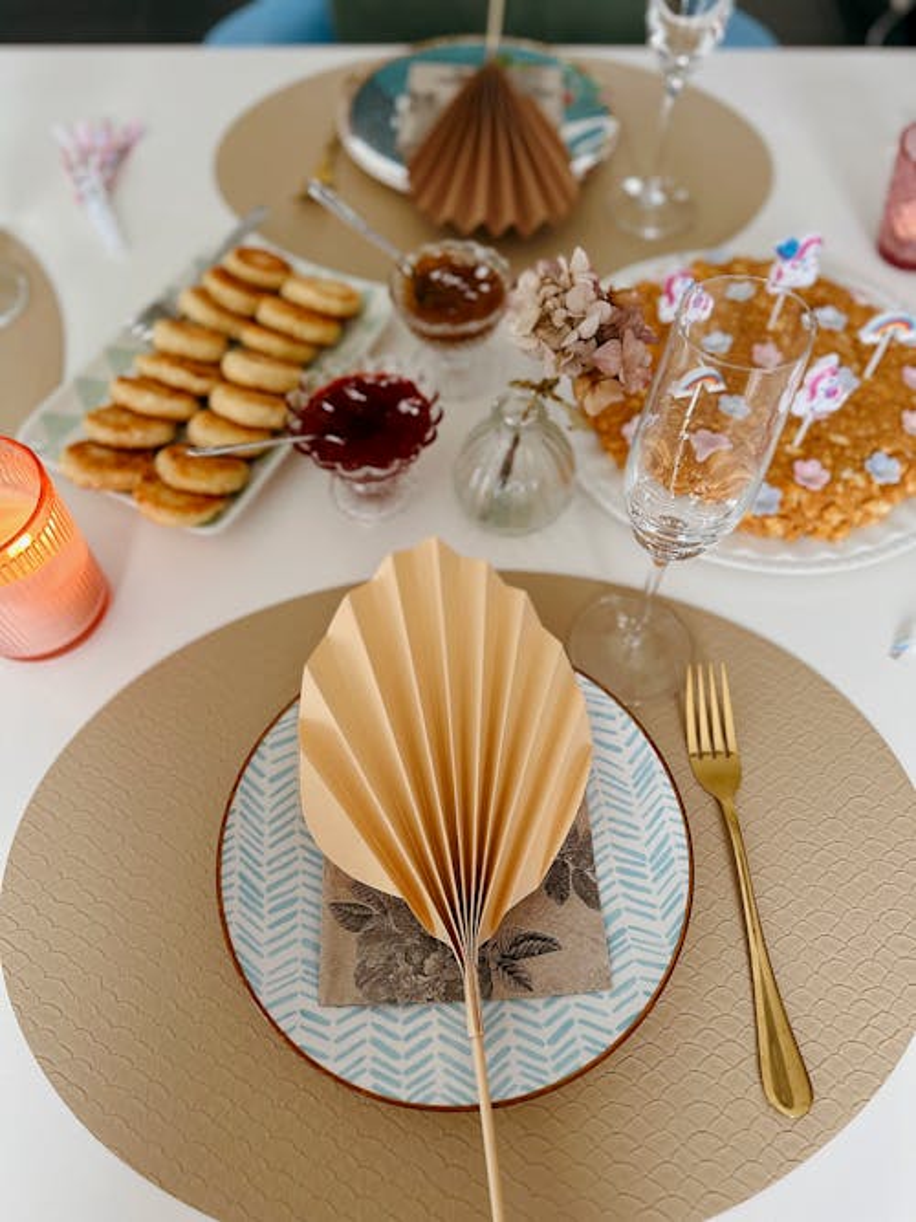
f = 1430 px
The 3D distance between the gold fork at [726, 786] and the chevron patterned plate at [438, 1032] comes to 17.3 cm.
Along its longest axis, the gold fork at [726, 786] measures 19.2 cm.
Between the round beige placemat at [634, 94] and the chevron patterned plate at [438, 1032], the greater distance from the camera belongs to the round beige placemat.
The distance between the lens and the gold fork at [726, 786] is 64.9 cm.
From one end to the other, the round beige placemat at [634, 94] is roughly 35.3 cm.
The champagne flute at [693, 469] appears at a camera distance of 63.6 cm.
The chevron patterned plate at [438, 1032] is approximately 19.1 cm in width.
